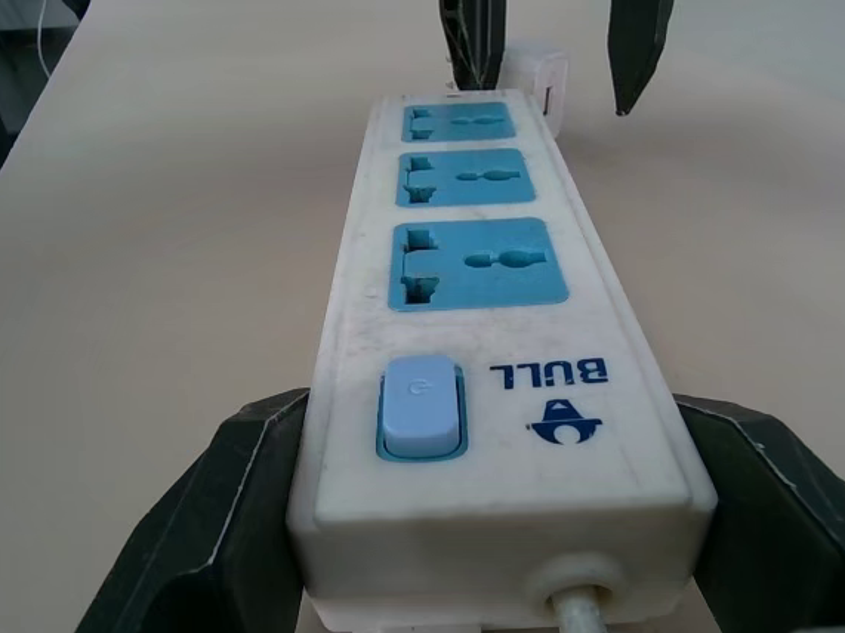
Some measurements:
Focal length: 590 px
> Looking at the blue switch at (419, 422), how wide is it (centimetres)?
1.1
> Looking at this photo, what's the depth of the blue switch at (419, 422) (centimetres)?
7.6
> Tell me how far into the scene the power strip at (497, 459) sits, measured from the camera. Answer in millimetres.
74
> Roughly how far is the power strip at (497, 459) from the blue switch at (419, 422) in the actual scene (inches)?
0.4
